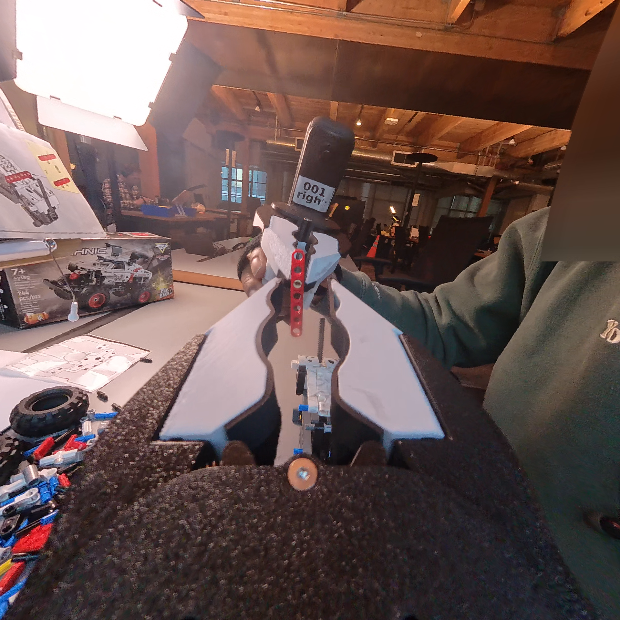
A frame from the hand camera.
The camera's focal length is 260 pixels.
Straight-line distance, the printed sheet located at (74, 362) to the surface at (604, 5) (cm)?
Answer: 472.5
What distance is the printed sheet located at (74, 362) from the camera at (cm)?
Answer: 35.0
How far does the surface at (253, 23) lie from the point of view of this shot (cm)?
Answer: 308.3
